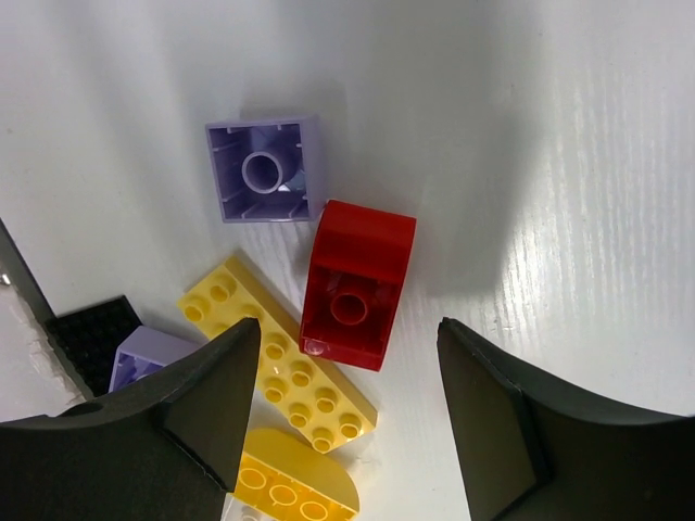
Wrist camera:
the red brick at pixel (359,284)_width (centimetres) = 3.2
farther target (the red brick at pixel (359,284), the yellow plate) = yellow plate
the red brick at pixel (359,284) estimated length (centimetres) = 5.7
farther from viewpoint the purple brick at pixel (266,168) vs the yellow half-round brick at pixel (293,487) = yellow half-round brick
